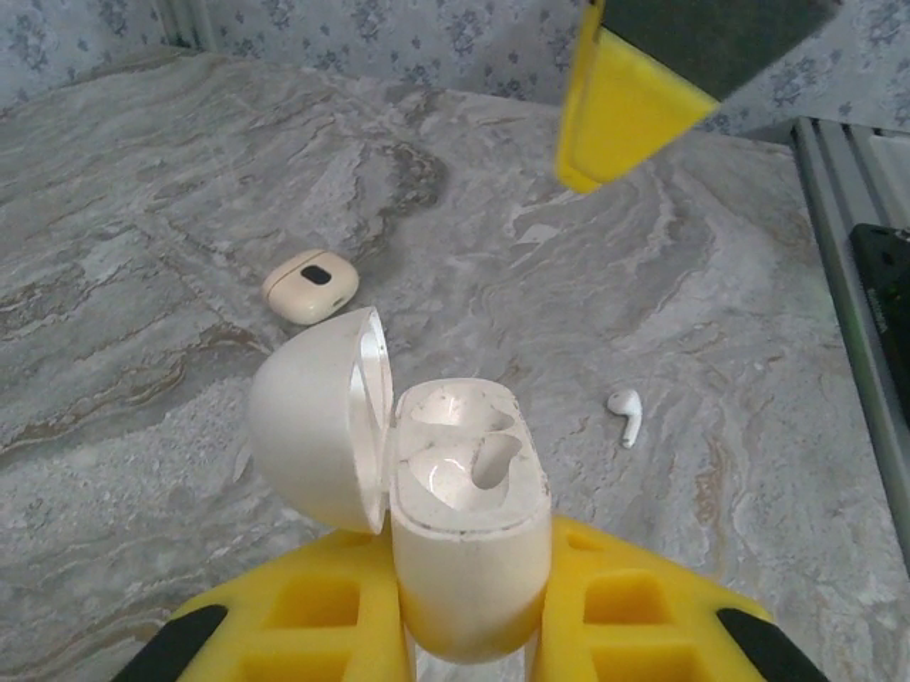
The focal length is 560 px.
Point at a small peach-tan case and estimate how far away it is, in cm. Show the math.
Location: (310, 284)
Edges: (274, 311), (349, 261)
Size in pixels = √((349 − 274)² + (311 − 261)²) = 90 px
True size ≈ 5.4 cm
Depth = focal length × true size / size in pixels = 560 × 5.4 / 90 = 33.6 cm
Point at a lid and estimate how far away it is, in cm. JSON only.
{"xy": [320, 426], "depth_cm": 6.3}
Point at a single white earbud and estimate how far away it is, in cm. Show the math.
Location: (629, 405)
Edges: (619, 390), (636, 437)
Size in pixels = √((636 − 619)² + (437 − 390)²) = 50 px
True size ≈ 2.6 cm
Depth = focal length × true size / size in pixels = 560 × 2.6 / 50 = 29.1 cm
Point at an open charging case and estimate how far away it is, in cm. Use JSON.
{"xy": [469, 490], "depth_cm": 6.7}
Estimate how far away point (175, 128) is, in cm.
49.4
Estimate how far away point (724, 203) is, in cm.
44.7
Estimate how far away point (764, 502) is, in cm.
26.3
